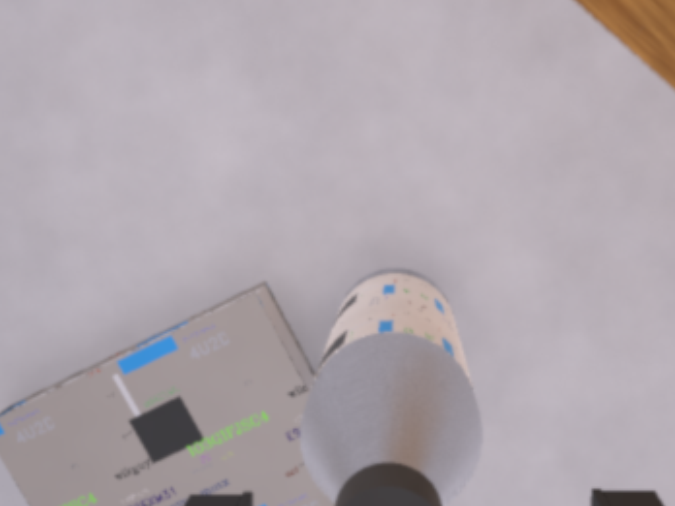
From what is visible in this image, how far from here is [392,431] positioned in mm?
206

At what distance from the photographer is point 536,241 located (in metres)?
0.36

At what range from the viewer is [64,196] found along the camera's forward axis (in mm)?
383

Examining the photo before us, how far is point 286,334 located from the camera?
37.5 cm

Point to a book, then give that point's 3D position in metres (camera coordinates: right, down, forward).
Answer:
(218, 437), at (-0.060, 0.095, 0.369)

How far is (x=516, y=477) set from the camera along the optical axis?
387 millimetres

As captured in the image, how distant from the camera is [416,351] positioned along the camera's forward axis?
23.4 centimetres

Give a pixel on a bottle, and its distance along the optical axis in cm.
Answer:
(390,429), 20.6 cm

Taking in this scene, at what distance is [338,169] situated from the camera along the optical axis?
366 millimetres

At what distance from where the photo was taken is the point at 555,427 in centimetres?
37.9
